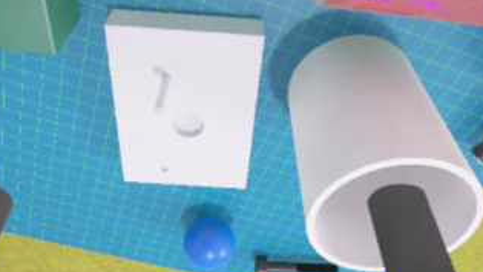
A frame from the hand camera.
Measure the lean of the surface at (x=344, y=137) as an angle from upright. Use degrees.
0°
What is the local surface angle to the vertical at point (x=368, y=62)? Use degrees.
0°
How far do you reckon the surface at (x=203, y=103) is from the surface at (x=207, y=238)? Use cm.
11.1 centimeters
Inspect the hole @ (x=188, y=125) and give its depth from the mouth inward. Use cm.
0.6 centimeters
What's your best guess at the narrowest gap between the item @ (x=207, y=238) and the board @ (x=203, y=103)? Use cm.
4.0 centimeters
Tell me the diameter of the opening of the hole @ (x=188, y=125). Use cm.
1.9 centimeters
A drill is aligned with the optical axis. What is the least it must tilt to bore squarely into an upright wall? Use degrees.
51°
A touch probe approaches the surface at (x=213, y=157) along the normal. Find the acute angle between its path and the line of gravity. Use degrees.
0°
